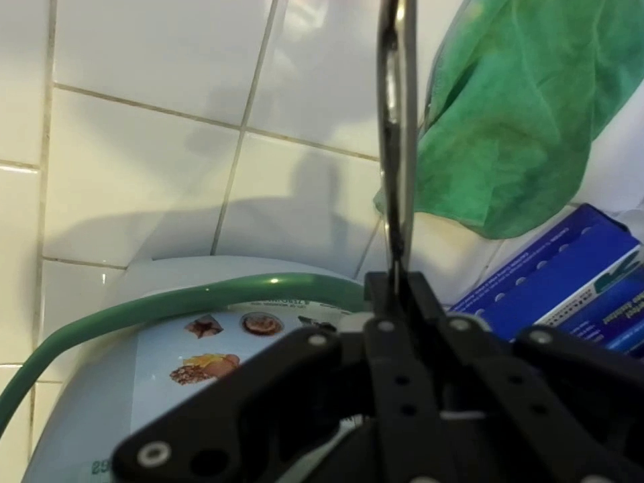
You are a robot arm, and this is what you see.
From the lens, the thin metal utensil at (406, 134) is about 144 millimetres away.
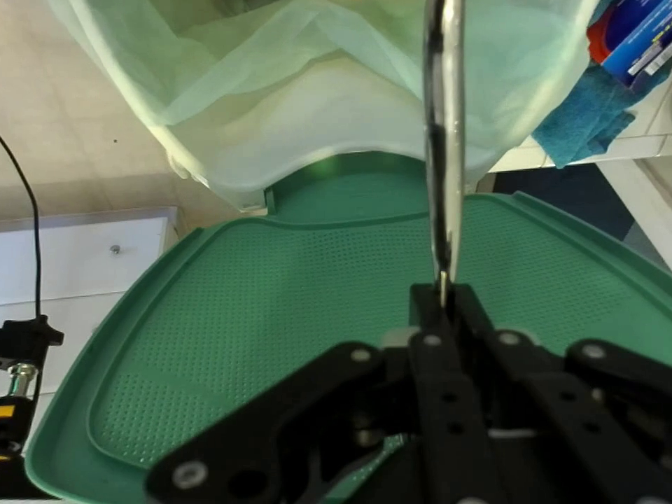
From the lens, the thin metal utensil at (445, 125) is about 142 millimetres away.
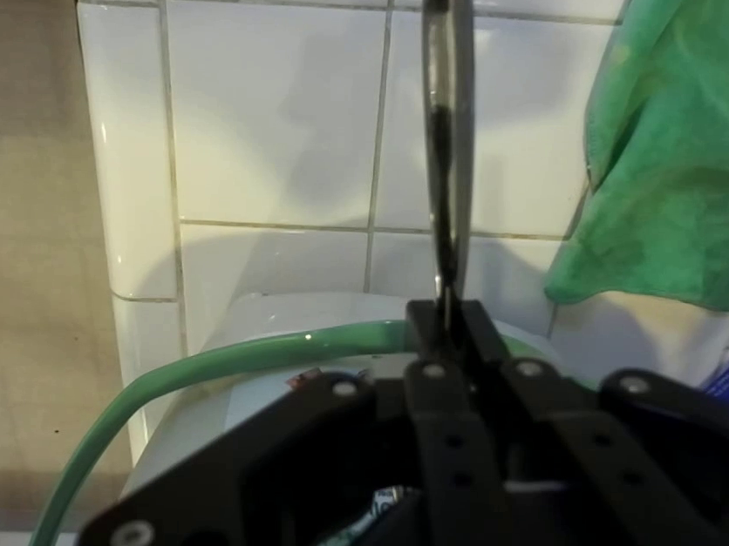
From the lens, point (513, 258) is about 359 millimetres away.
